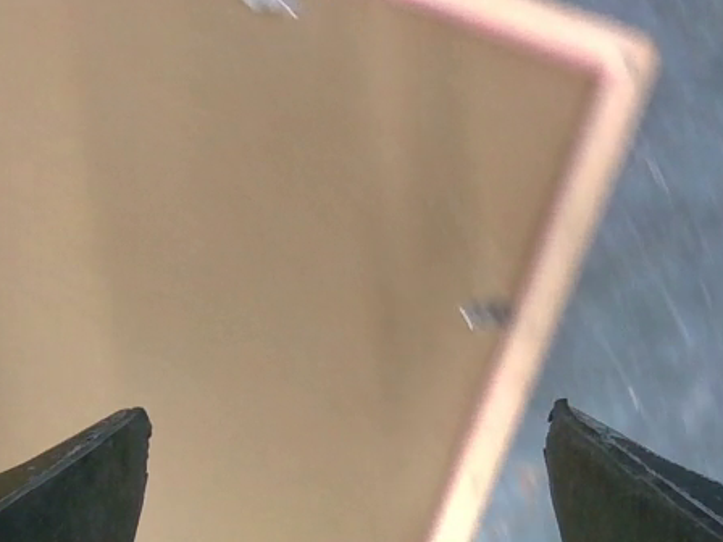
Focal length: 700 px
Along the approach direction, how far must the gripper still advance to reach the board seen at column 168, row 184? Roughly 15.6 cm ahead of the tips.
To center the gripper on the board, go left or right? I'm going with left.
